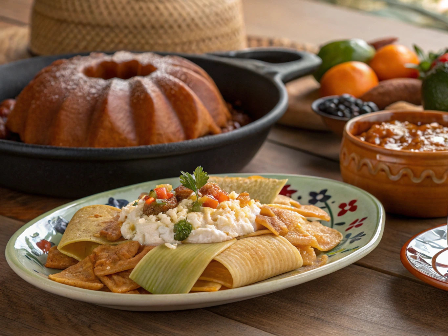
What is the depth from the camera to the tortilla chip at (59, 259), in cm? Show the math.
Edge pixels: (50, 247), (75, 264)
Real size across the view: about 2.2 cm
Size in the image = sqrt((75 - 50)^2 + (264 - 247)^2) = 30 px
Focal length: about 1260 px
Depth = focal length * real size / size in the image = 1260 * 2.2 / 30 = 92.4 cm
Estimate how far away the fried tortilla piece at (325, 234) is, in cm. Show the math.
Edge pixels: (302, 224), (340, 241)
Real size across the view: about 3.2 cm
Size in the image = sqrt((340 - 302)^2 + (241 - 224)^2) = 42 px
Depth = focal length * real size / size in the image = 1260 * 3.2 / 42 = 96.0 cm
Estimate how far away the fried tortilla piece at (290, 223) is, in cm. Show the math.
Edge pixels: (260, 210), (317, 243)
Real size across the view: about 4.9 cm
Size in the image = sqrt((317 - 260)^2 + (243 - 210)^2) = 66 px
Depth = focal length * real size / size in the image = 1260 * 4.9 / 66 = 93.5 cm
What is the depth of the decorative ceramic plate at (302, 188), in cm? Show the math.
Edge pixels: (4, 253), (382, 233)
Real size across the view: about 28.4 cm
Size in the image = sqrt((382 - 4)^2 + (253 - 233)^2) = 379 px
Depth = focal length * real size / size in the image = 1260 * 28.4 / 379 = 94.4 cm
